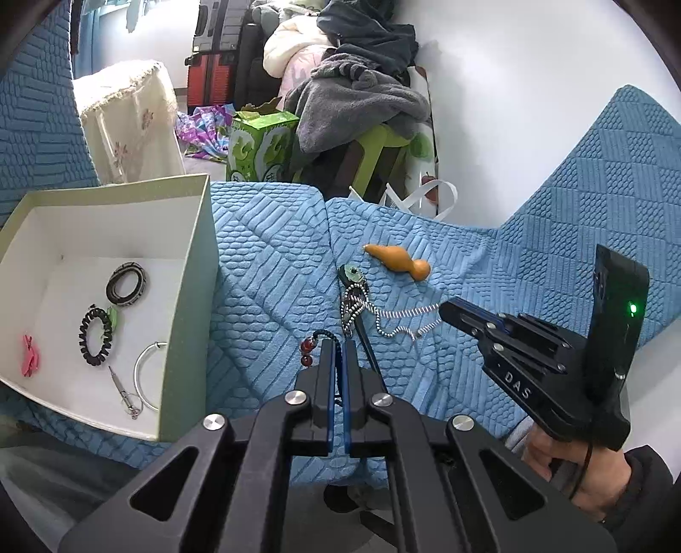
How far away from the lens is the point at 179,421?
10.2cm

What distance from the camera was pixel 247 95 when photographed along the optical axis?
1.046 metres

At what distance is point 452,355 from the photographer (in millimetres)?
275

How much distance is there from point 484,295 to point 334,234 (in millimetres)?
245

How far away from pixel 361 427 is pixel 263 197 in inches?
12.54

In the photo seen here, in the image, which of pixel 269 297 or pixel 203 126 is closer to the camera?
pixel 269 297

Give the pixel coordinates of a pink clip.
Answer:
(30, 355)

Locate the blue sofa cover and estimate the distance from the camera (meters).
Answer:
(272, 263), 0.272 meters

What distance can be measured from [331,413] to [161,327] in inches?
7.88

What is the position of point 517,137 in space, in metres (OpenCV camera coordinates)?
(0.434, -0.345, 0.447)

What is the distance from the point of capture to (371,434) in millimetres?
66

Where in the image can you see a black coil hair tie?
(95, 336)

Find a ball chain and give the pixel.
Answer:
(408, 312)

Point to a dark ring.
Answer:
(127, 284)

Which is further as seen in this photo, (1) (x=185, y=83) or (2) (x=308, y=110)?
(1) (x=185, y=83)

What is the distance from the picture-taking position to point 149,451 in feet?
0.445

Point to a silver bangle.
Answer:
[147, 374]

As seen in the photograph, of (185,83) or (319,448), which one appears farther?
(185,83)

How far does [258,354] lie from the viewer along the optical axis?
0.215 m

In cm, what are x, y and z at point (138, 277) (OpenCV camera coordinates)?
(-20.2, -0.3, 21.0)

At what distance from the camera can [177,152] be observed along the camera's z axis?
591mm

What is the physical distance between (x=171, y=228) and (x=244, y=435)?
0.655ft

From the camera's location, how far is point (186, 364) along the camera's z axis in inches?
5.04
